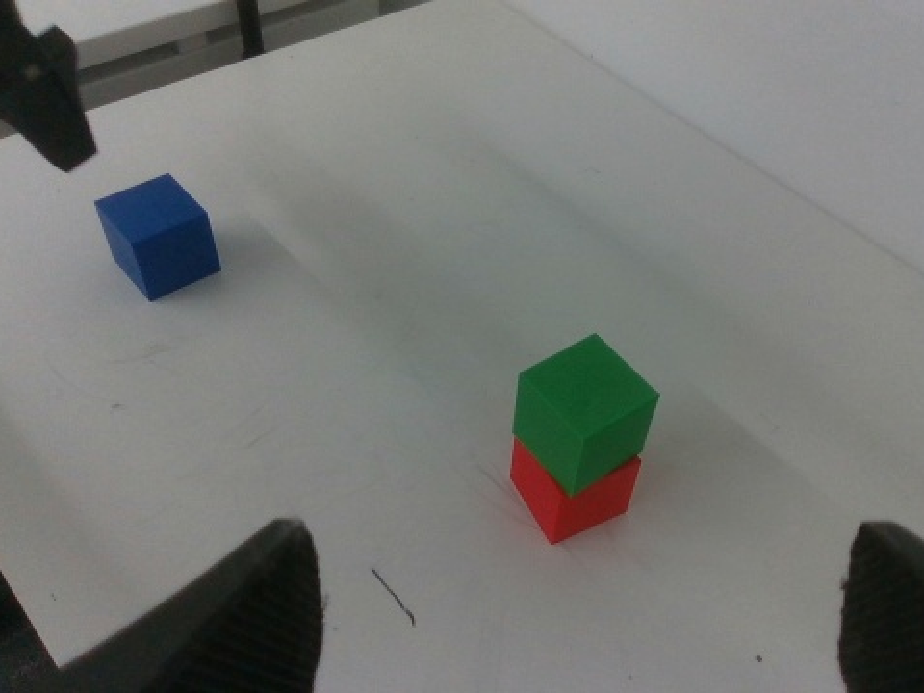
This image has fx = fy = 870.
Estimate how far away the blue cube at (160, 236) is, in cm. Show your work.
Actual span ≈ 6.7 cm
Edges: (140, 185), (180, 286)
Span in pixels = √((180 - 140)² + (286 - 185)²) = 109 px
Distance from the camera = focal length · actual span / span in pixels = 870 · 6.7 / 109 = 53.5 cm
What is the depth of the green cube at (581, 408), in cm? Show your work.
Actual span ≈ 6.8 cm
Edges: (540, 362), (627, 460)
Span in pixels = √((627 - 540)² + (460 - 362)²) = 131 px
Distance from the camera = focal length · actual span / span in pixels = 870 · 6.8 / 131 = 45.2 cm
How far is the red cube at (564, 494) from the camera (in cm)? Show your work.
Actual span ≈ 6.1 cm
Edges: (517, 488), (626, 504)
Span in pixels = √((626 - 517)² + (504 - 488)²) = 110 px
Distance from the camera = focal length · actual span / span in pixels = 870 · 6.1 / 110 = 48.2 cm
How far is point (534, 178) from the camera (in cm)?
70.0
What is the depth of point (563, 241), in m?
0.649
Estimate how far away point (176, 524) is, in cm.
45.9
